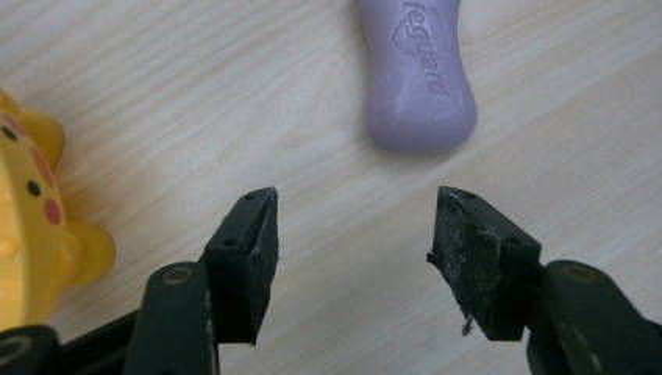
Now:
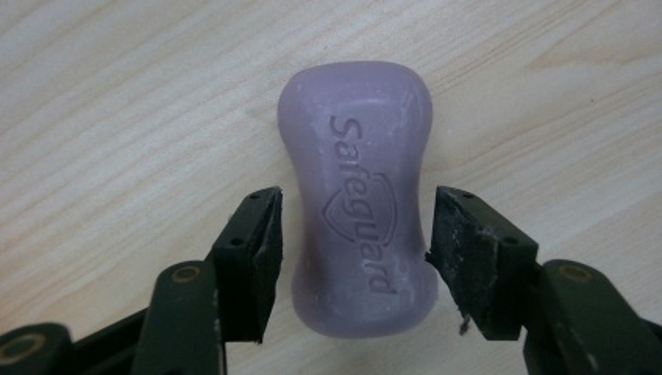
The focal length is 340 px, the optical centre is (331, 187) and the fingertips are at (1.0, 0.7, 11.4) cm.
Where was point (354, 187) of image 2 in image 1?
[415, 17]
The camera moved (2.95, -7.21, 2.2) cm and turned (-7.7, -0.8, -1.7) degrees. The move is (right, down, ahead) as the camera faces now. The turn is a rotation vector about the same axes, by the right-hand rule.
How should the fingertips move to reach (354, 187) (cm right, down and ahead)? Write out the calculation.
Same point in image 1: (415, 17)
Lens distortion: small
Without the rotation = (415, 17) rotated by (7.7, 0.8, 1.7) degrees = (433, -42)
Shift in y = -42 - 187 = -229 px
Pixels from centre = -42 - 187 = -229 px
Depth = (focal length × move down - pixels from centre × move ahead) / shift = (340 × (-7.21) - (-229) × 2.2) / (-229) = (-2451.4 - (-503.8)) / (-229) = -1947.6 / (-229) = 8.5 cm
Right of the camera = (x - centre x) × depth / focal length = (354 - 331) × 8.5 / 340 = 0.6 cm
Down from the camera = (y - centre y) × depth / focal length = (187 - 187) × 8.5 / 340 = 0.0 cm
From the fingertips = (right, down, depth) - fingertips = (0.6, 0.0, 8.5) - (1.0, 0.7, 11.4) = (-0.4, -0.7, -2.9) cm
Is that point where the fingertips would close? maybe
